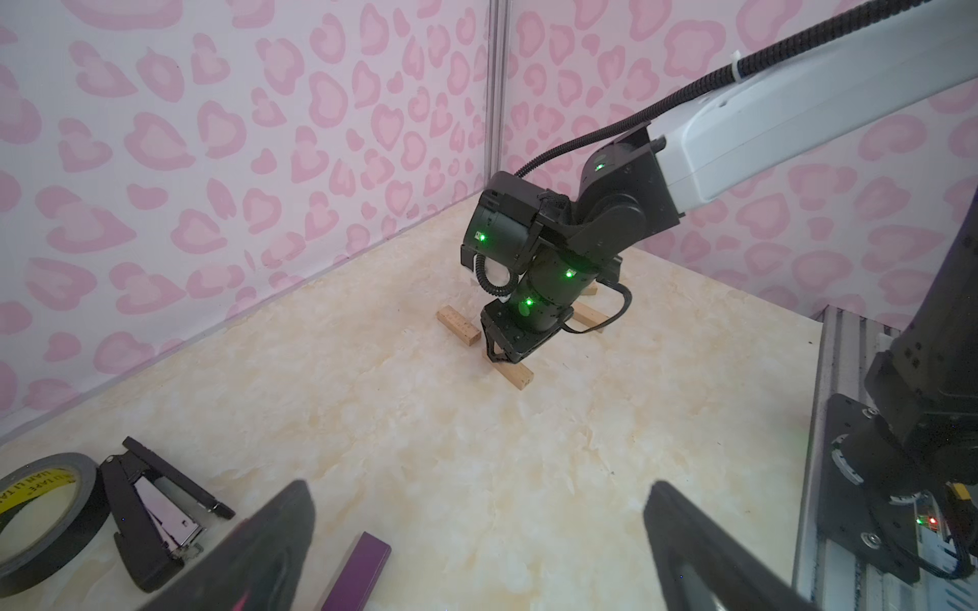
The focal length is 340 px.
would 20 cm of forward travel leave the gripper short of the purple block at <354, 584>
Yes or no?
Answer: No.
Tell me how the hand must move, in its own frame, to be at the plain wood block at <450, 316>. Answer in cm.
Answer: left by 4; down by 17; forward by 40
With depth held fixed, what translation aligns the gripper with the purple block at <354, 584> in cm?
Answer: left by 11; down by 25
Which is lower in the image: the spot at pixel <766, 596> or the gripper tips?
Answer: The spot at pixel <766, 596>.
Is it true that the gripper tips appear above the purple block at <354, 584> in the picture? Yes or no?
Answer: Yes.
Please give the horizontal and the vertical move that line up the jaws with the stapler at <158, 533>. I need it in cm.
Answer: left by 29; down by 22
